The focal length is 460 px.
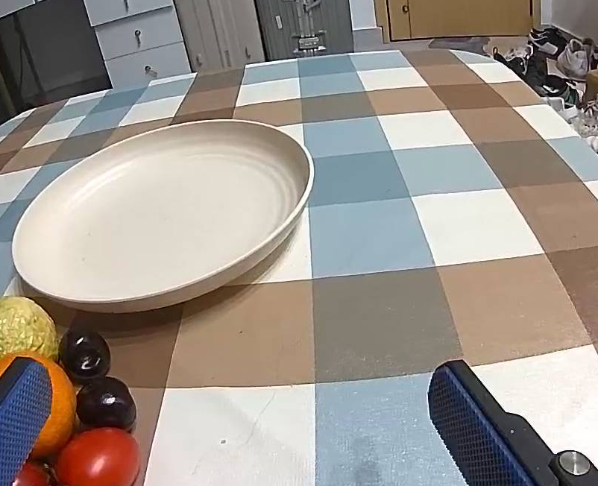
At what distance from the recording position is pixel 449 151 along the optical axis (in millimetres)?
319

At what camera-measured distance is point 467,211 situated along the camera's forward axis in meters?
0.260

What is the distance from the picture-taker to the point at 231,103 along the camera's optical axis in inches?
17.58

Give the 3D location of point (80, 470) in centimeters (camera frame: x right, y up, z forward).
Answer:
(-7.4, -8.0, 13.2)

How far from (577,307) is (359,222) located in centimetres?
13.2

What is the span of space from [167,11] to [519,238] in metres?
1.706

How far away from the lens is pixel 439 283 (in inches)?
8.60

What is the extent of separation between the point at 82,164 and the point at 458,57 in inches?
17.02

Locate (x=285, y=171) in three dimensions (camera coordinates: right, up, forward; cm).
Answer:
(-0.9, 4.7, 30.1)

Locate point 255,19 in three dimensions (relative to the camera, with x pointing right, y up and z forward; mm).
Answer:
(-148, 854, 1602)

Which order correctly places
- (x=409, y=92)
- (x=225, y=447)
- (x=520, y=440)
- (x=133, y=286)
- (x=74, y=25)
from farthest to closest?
(x=74, y=25) > (x=409, y=92) > (x=133, y=286) > (x=225, y=447) > (x=520, y=440)

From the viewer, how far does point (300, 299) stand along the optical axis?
223 mm

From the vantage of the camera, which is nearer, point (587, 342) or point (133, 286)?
point (587, 342)

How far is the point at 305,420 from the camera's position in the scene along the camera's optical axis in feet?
0.556

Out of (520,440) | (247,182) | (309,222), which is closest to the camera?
(520,440)

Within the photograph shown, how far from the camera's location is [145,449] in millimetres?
163

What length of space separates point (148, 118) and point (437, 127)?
11.45 inches

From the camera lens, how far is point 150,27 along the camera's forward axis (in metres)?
1.588

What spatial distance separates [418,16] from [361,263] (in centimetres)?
226.5

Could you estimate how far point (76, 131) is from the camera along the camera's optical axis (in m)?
0.465

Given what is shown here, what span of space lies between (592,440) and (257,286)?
17.4cm

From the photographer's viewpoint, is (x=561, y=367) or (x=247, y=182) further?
(x=247, y=182)

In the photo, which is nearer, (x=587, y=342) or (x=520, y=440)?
(x=520, y=440)
